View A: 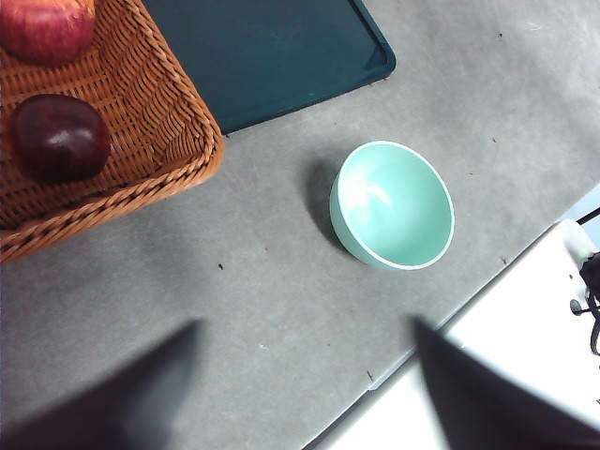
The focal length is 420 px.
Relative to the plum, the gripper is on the right.
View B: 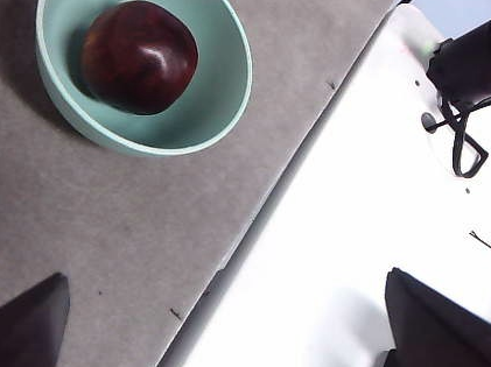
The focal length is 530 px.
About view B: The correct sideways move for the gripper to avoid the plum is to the right.
